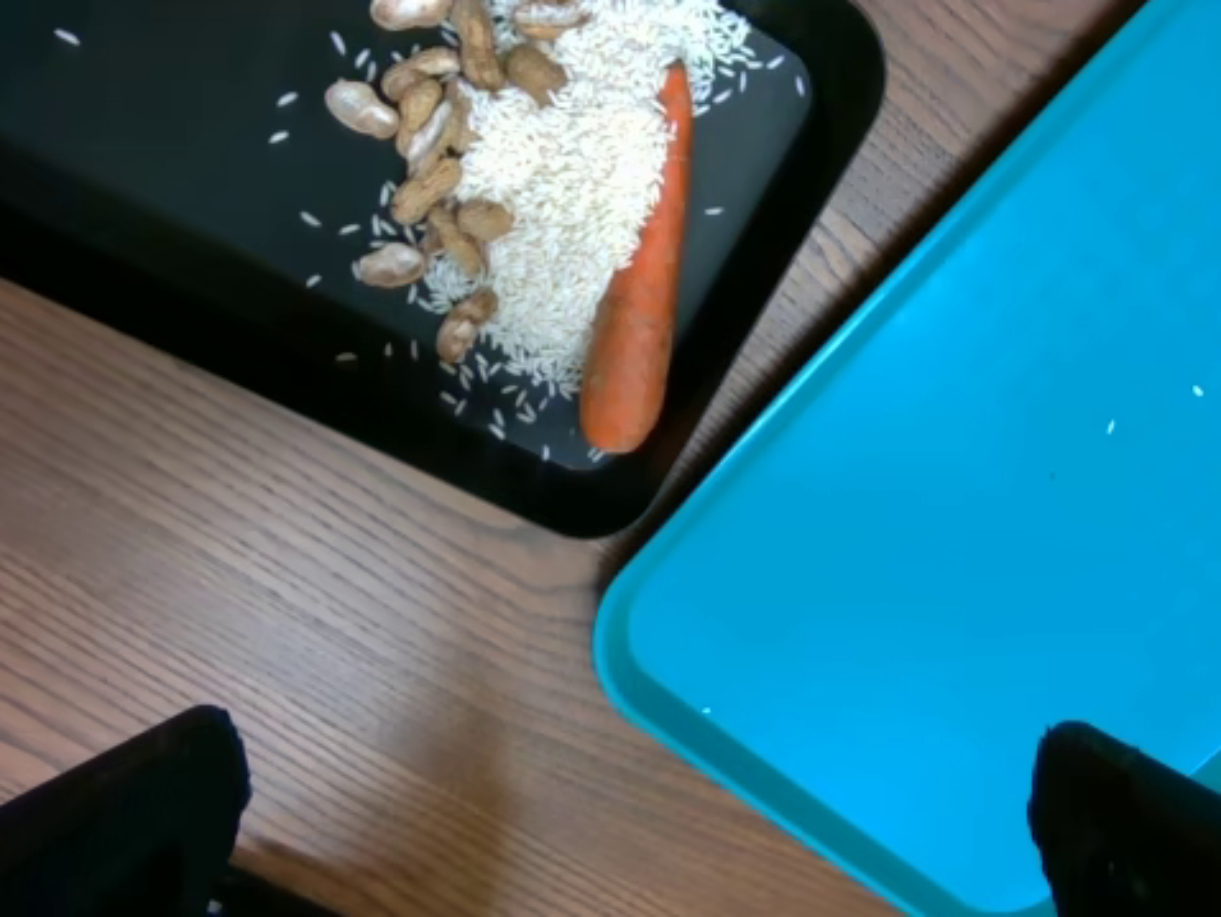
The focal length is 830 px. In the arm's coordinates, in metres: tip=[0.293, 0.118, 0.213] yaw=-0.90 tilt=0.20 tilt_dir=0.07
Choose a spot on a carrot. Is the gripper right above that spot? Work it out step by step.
Carrot: at (629, 353)
Where the gripper would land: (573, 387)
Error right in the picture ≈ 0.018 m
Error up in the picture ≈ 0.014 m
Picture right, in the arm's axes = (cos(yaw), sin(yaw)) = (cos(-0.90), sin(-0.90)) = (0.622, -0.783)
Picture up, in the arm's axes = (-sin(yaw), cos(yaw)) = (0.783, 0.622)
Move = error right * picture right + error up * picture up = 0.018 * (0.622, -0.783) + 0.014 * (0.783, 0.622) = (0.022, -0.005) m
Target = tip + move = (0.293, 0.118) + (0.022, -0.005) = (0.315, 0.113) m
Distance to move = sqrt(0.022^2 + (-0.005)^2) = 0.023 m
Lined up (within 0.02 m)? 0.023 >= 0.02, so no
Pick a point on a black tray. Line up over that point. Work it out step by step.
Black tray: at (67, 210)
Where the gripper would land: (573, 387)
Error right in the picture ≈ -0.163 m
Error up in the picture ≈ 0.058 m
Picture right, in the arm's axes = (cos(yaw), sin(yaw)) = (cos(-0.90), sin(-0.90)) = (0.622, -0.783)
Picture up, in the arm's axes = (-sin(yaw), cos(yaw)) = (0.783, 0.622)
Move = error right * picture right + error up * picture up = -0.163 * (0.622, -0.783) + 0.058 * (0.783, 0.622) = (-0.056, 0.164) m
Target = tip + move = (0.293, 0.118) + (-0.056, 0.164) = (0.237, 0.282) m
Distance to move = sqrt((-0.056)^2 + 0.164^2) = 0.173 m
Lined up before moving (within 0.02 m)? 0.173 >= 0.02, so no
